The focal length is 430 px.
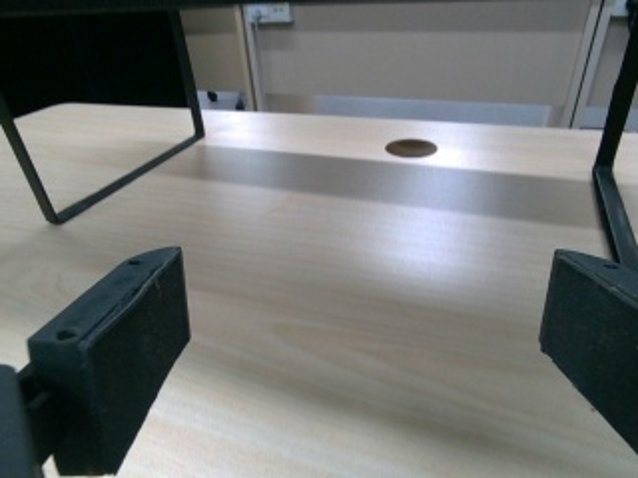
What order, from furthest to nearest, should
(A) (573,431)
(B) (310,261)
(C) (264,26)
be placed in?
(C) (264,26), (B) (310,261), (A) (573,431)

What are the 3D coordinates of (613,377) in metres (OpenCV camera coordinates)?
(0.053, 0.025, 0.077)

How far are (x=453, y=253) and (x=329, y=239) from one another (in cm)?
9.7

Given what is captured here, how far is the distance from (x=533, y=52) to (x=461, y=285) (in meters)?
1.254

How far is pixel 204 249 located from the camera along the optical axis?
13.84 inches

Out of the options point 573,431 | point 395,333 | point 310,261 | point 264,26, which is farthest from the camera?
point 264,26

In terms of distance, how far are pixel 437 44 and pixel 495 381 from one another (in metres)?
1.336

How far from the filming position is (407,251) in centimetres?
33.5

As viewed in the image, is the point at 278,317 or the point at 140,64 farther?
the point at 140,64

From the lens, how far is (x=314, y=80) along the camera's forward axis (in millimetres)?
1542

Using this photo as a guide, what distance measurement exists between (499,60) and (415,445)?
4.506 ft

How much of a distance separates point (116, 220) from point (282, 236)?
0.162 metres

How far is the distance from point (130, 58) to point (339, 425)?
135.1 cm

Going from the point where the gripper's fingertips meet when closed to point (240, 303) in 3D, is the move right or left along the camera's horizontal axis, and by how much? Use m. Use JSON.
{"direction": "left", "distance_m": 0.063}

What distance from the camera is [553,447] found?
200 millimetres

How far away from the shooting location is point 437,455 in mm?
200

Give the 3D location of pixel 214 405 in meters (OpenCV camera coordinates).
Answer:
(-0.056, 0.088, 0.230)

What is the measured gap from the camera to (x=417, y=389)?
0.758 feet

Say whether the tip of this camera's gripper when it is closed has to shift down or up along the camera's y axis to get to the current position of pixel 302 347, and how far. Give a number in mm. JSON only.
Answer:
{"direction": "down", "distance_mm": 58}

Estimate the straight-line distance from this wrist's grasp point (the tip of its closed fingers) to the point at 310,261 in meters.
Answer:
0.220

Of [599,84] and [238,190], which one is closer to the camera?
[238,190]

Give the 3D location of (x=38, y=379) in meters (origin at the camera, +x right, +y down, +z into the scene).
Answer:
(-0.041, 0.020, 0.063)

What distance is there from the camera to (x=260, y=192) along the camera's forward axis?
1.416ft

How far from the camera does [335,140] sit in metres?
0.546

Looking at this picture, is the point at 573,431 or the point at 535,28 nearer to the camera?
the point at 573,431

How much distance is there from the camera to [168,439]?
216mm

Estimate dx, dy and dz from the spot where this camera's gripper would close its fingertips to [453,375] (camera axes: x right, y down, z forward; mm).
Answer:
(64, 68, 125)
